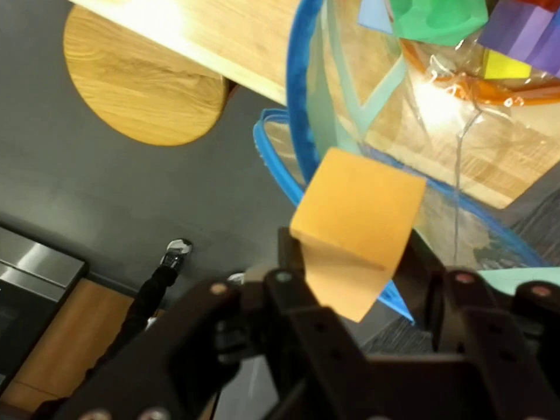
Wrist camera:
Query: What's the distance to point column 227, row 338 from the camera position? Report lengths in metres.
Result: 0.11 m.
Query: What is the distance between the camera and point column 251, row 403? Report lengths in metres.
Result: 2.46 m.
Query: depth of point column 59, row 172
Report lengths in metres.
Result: 2.03 m.
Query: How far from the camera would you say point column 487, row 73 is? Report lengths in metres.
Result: 0.39 m.
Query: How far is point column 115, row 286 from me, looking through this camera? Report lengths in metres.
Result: 2.45 m.
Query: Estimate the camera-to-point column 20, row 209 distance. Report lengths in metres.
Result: 2.26 m.
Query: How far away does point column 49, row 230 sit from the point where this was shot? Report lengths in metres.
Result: 2.32 m.
